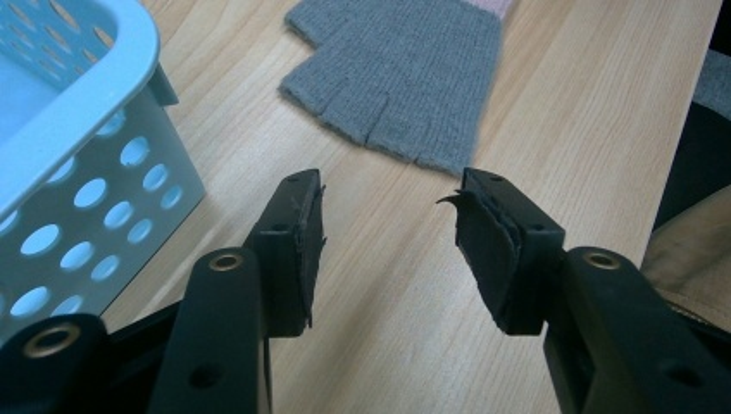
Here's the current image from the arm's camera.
**Question:** Need to know the nearer one: the spot at (x=457, y=364) or the blue basket.
**Answer:** The blue basket.

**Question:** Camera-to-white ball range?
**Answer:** I can't tell, because I don't see any white ball.

**Question:** How far away does the spot at (x=416, y=66) sit from the point where this was shot?
**Answer:** 18.5 centimeters.

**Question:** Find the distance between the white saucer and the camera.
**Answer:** I'd need a view that shows the white saucer, and this one doesn't.

**Question:** In this image, which is closer: the spot at (x=435, y=88) or the spot at (x=642, y=25)?
**Answer:** The spot at (x=435, y=88).

